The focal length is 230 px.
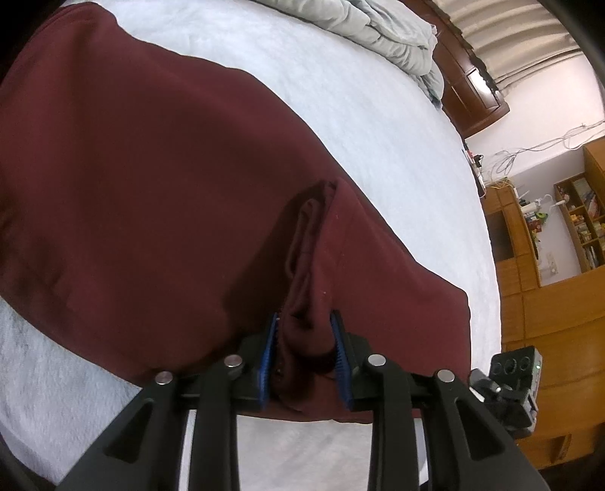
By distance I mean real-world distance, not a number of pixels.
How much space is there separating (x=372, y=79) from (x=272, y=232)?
55.0 centimetres

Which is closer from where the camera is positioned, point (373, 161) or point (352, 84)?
point (373, 161)

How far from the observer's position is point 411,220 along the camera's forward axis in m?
0.268

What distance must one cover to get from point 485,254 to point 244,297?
2.551 ft

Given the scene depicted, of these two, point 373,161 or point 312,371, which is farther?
point 373,161

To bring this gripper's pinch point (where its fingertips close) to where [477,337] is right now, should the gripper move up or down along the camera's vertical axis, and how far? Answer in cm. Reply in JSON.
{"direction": "down", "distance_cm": 12.0}

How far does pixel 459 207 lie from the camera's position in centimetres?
49.1

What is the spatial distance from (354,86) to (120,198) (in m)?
0.415

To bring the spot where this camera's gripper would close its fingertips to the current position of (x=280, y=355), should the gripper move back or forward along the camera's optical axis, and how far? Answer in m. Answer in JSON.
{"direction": "back", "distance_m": 0.035}

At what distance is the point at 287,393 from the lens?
3.72 inches

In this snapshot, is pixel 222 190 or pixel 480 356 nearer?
pixel 222 190

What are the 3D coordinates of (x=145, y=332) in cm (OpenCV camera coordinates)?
(-6.8, 3.3, 8.1)

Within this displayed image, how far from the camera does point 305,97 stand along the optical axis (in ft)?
0.658

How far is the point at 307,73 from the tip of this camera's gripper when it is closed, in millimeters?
287

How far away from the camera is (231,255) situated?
0.111 metres

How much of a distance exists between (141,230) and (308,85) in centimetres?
24.5

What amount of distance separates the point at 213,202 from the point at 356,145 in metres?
0.189

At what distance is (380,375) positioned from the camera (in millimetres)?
68

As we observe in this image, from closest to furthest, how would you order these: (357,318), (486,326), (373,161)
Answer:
(357,318) < (373,161) < (486,326)

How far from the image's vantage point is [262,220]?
123mm

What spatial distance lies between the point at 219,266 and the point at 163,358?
5.2cm

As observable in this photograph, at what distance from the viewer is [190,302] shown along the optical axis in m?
0.095

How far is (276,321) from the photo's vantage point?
0.340ft

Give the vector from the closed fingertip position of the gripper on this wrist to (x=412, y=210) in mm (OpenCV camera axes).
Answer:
(149, -95, 149)

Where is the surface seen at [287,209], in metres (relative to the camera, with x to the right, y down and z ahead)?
(-0.008, -0.027, 0.133)

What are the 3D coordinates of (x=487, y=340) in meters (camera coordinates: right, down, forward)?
(0.426, 0.193, 0.376)

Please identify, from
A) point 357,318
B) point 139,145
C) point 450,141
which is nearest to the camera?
point 139,145
